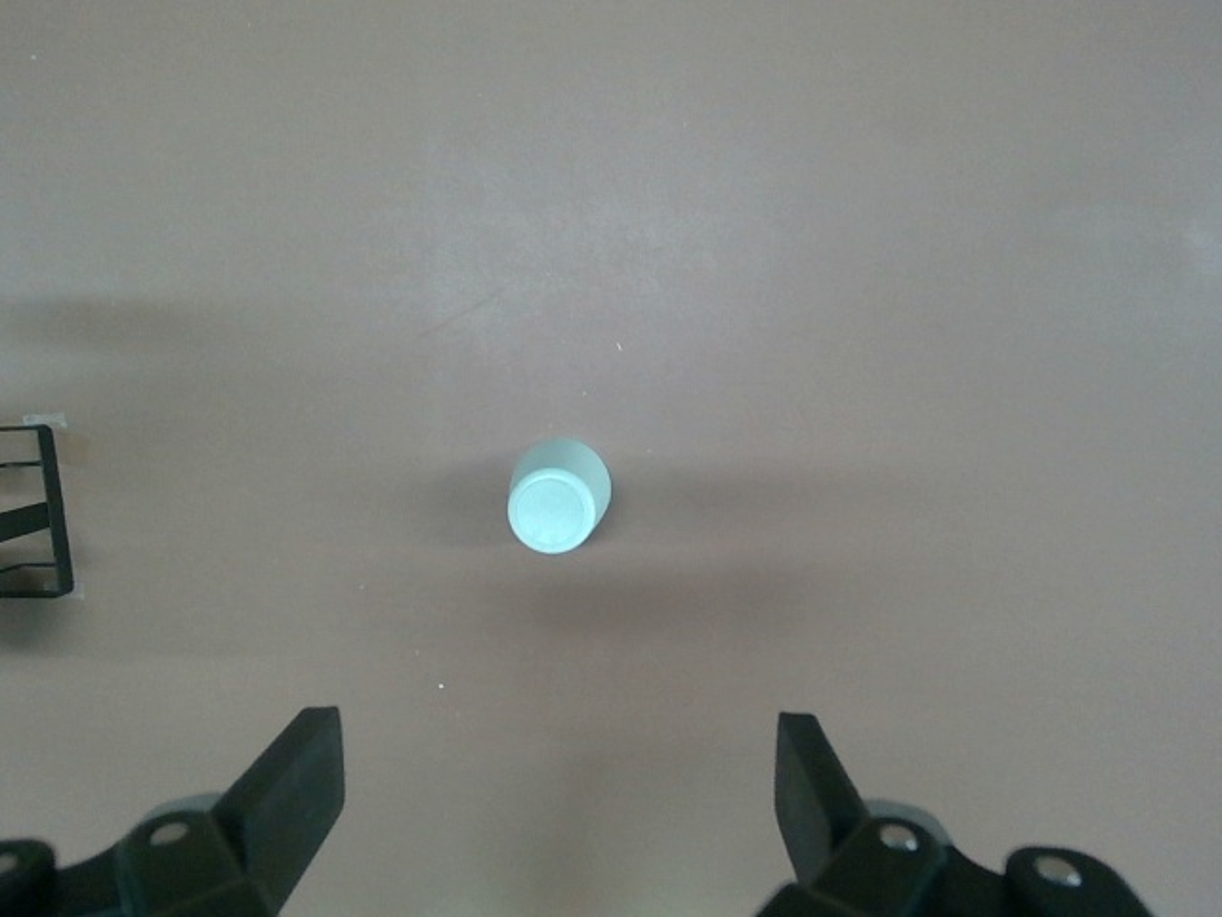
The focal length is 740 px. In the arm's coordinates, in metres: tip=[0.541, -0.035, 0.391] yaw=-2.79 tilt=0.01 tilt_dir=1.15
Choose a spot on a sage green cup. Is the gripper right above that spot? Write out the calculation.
Sage green cup: at (558, 497)
Where the gripper would land: (598, 487)
Gap right in the image ≈ -0.025 m
Gap up in the image ≈ -0.001 m
Image right, in the arm's axes = (cos(yaw), sin(yaw)) = (cos(-2.79), sin(-2.79)) = (-0.939, -0.344)
Image up, in the arm's axes = (-sin(yaw), cos(yaw)) = (0.344, -0.939)
Move = gap right × image right + gap up × image up = -0.025 × (-0.939, -0.344) + (-0.001) × (0.344, -0.939) = (0.023, 0.010) m
New position = tip + move = (0.541, -0.035) + (0.023, 0.010) = (0.564, -0.025) m
Distance to move = √(0.023² + 0.010²) = 0.025 m
Lined up (within 0.02 m)? 0.025 ≥ 0.02, so no
